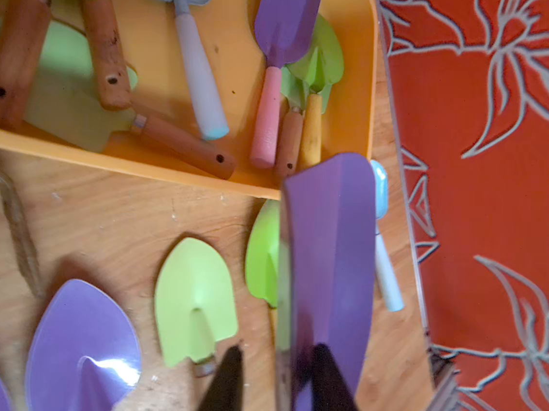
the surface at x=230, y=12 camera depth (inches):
12.5
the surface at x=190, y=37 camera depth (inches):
10.6
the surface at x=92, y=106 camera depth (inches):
9.4
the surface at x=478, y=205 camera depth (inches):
21.3
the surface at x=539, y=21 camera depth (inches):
16.5
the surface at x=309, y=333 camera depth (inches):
3.6
